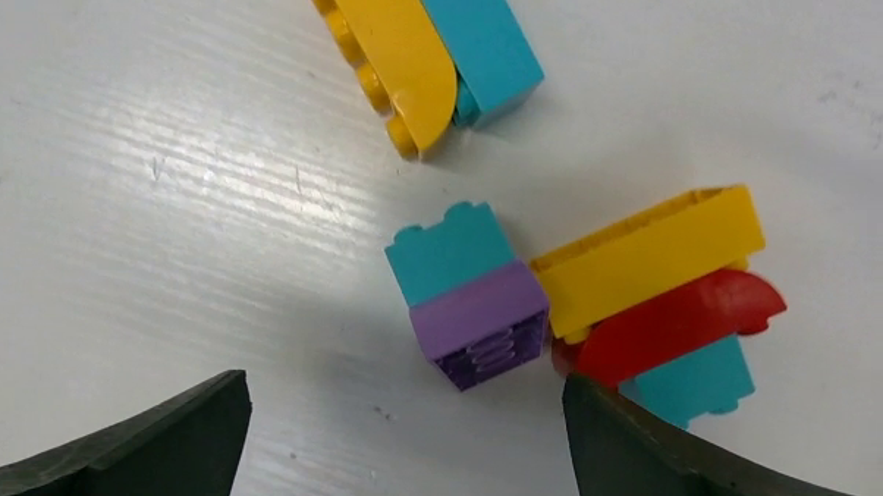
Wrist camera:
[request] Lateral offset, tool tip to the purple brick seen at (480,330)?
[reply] right by 1.9 cm
